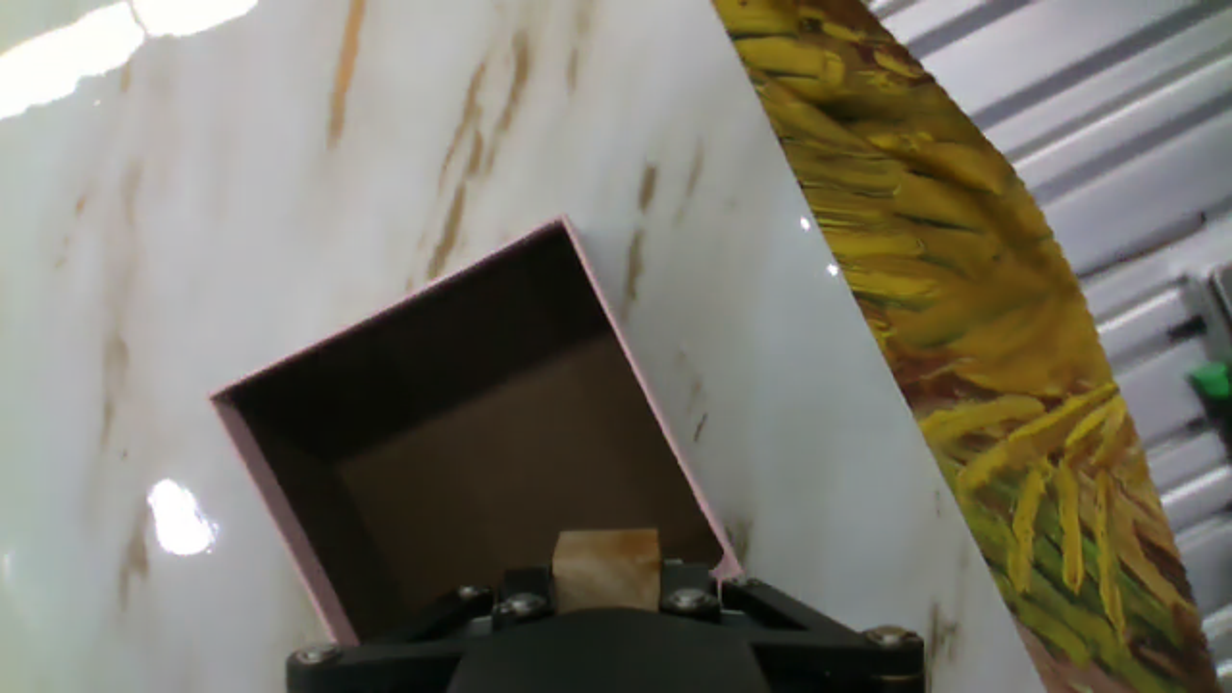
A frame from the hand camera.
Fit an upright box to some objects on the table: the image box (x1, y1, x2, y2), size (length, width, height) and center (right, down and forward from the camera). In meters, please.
1. pink open box: [214, 219, 733, 643]; [0.157, 0.143, 0.061]; [-0.051, 0.050, 0.354] m

